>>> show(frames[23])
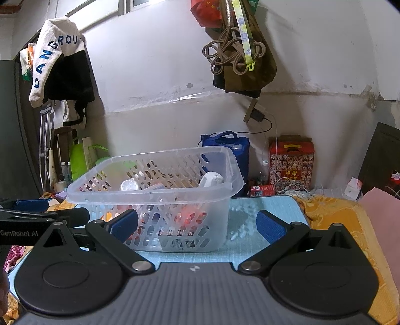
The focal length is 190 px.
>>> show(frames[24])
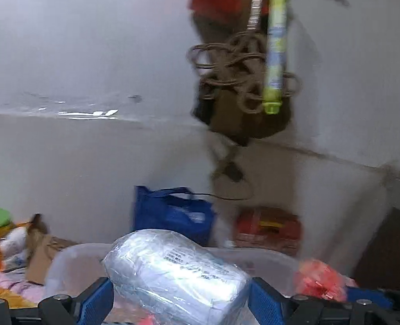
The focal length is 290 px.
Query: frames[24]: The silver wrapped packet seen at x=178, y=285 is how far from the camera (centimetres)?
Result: 11.8
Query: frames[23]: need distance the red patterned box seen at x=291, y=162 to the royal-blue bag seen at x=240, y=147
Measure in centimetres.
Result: 30.3
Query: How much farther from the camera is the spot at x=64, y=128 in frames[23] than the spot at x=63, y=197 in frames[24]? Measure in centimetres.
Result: 27.4
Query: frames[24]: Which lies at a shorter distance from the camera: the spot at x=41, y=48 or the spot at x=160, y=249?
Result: spot at x=160, y=249
